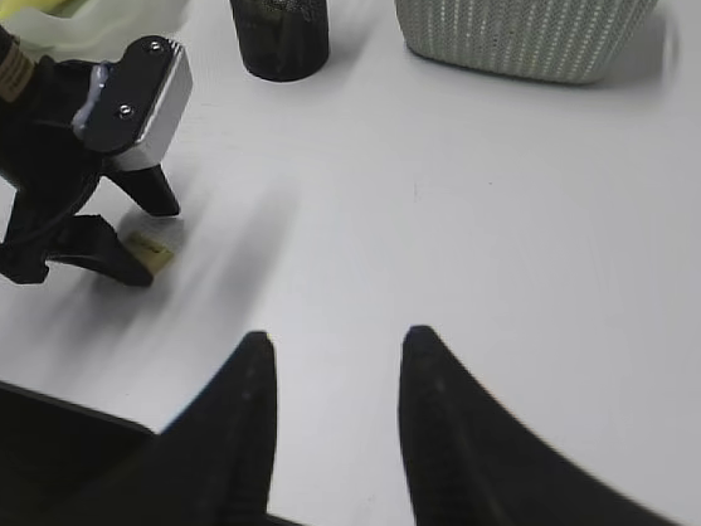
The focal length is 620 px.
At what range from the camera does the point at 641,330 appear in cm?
36.4

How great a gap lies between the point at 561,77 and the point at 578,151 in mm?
72

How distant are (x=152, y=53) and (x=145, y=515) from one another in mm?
256

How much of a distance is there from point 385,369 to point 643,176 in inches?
9.13

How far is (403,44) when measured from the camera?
1.721ft

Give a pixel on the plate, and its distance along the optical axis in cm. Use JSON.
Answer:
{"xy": [130, 9], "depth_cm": 55.6}

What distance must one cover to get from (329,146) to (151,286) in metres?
0.164

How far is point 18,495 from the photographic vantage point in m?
1.081

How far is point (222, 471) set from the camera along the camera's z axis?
7.4 centimetres

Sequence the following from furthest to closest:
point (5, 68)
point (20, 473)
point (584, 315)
point (20, 473)
point (584, 315)
point (5, 68)

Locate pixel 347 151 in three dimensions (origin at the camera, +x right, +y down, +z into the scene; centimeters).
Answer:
(-0.2, -8.2, 45.4)

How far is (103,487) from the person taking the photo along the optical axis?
71 mm

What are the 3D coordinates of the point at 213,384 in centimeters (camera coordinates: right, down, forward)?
(-2.1, 1.9, 9.6)

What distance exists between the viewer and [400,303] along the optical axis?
0.379 meters

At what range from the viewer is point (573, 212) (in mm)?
415

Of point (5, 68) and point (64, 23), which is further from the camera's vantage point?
point (64, 23)

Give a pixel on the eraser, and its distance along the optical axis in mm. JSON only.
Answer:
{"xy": [150, 252], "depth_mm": 402}

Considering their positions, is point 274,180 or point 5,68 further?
point 274,180

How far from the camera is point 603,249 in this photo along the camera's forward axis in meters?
0.396
